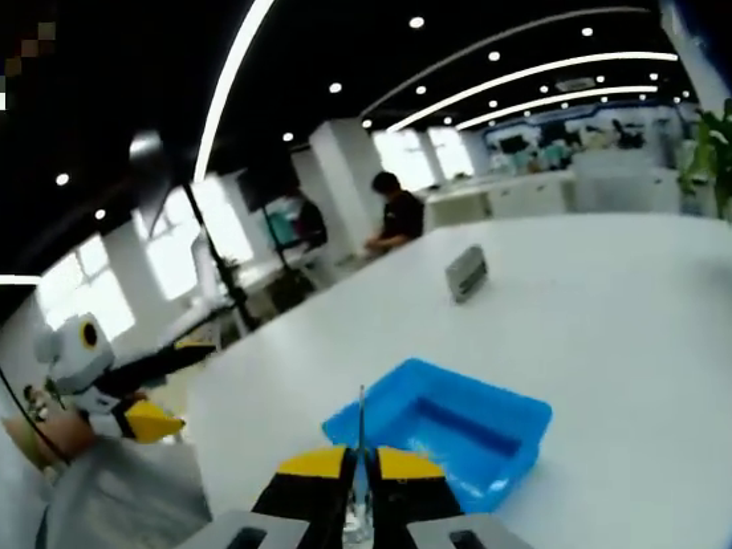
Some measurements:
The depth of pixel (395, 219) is 2.19 m.
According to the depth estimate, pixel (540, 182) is 2.06 m from the camera.
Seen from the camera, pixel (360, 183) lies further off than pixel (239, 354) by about 3.44 m.
